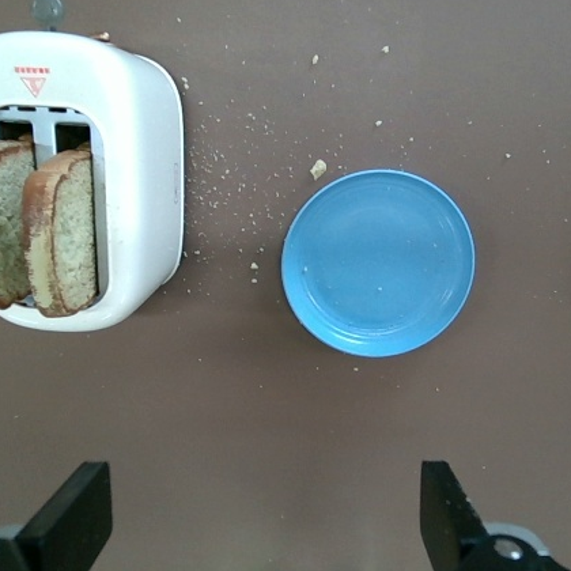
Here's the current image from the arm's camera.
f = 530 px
Input: What's the approach-axis offset to the blue plate seen at (x=379, y=248) from the fingertips?
Output: 393 millimetres in the pointing direction.
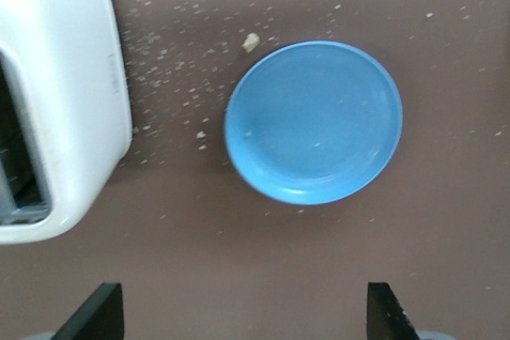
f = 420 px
Input: What's the approach-axis offset to the blue plate seen at (x=313, y=122) from the fingertips?
Output: 318 millimetres in the pointing direction.
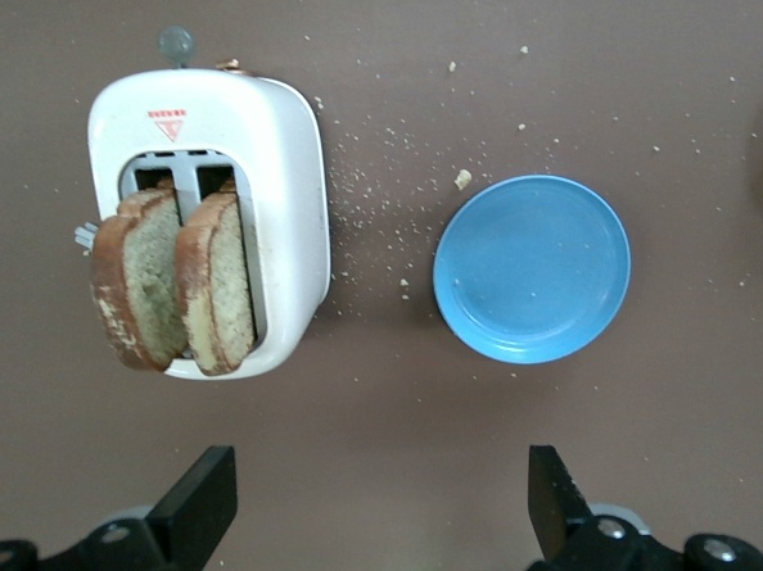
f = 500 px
Input: What's the approach-axis offset to the blue plate seen at (x=532, y=263) from the fingertips?
Output: 352 millimetres in the pointing direction.
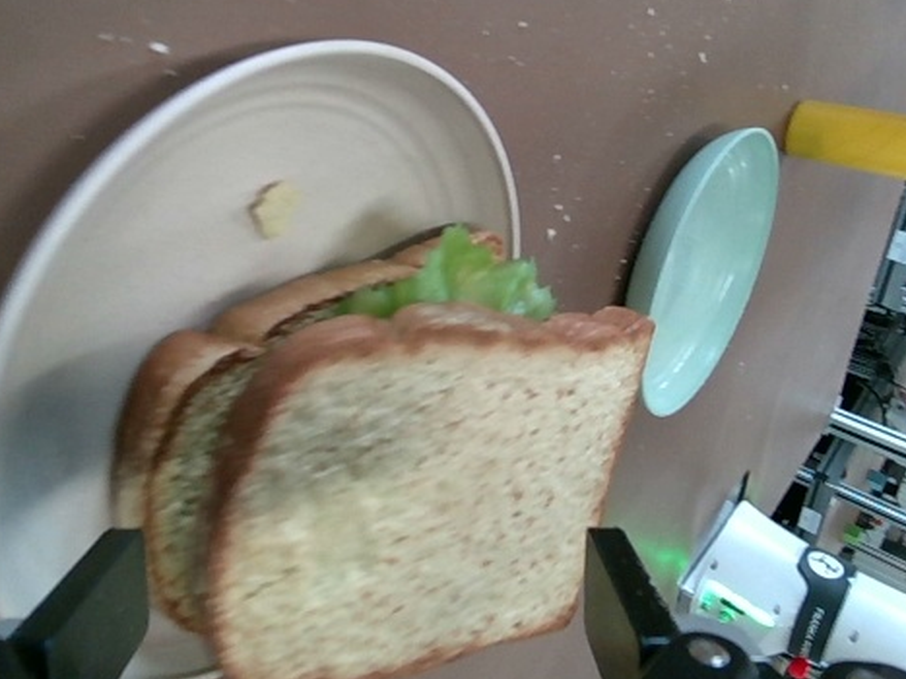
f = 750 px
Input: What's the approach-axis offset to the beige plate seen at (x=390, y=150) from the fingertips?
Output: 94 millimetres in the pointing direction.
